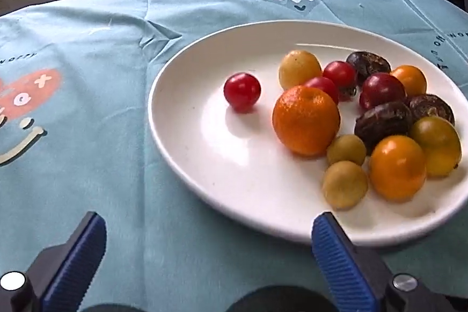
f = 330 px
**At what distance from the camera does the dark wrinkled fruit appear (cm)?**
18.5

**Which of the red tomato and the white plate is the camera farther from?**
red tomato

**Estimate, in the real 3D scene, the distance from the white plate at pixel (208,164) to the big orange at pixel (306,121). In cm, please.**
6.7

**Ignore everything else; how wide is the red tomato (cm)?**
2.9

**Distance of the big orange from the lens (cm)?**
19.7

**Tell me how far it is between the red tomato at pixel (241,91) and the dark wrinkled fruit at pixel (384,126). In cm, please.**
10.8

